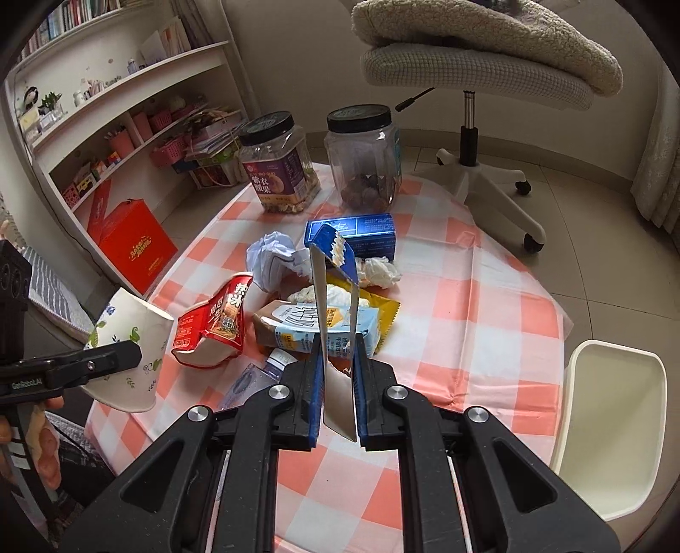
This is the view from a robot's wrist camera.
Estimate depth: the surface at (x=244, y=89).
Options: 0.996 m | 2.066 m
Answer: 0.996 m
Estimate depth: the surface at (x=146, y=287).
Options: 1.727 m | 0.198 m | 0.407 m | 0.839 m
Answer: 0.839 m
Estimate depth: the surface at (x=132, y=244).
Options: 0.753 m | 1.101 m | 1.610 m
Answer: 0.753 m
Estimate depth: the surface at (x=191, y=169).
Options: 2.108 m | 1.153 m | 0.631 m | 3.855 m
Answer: 1.153 m
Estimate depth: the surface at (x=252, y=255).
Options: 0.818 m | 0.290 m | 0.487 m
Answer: 0.290 m
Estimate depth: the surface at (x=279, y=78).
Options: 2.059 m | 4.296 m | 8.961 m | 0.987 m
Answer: 0.987 m
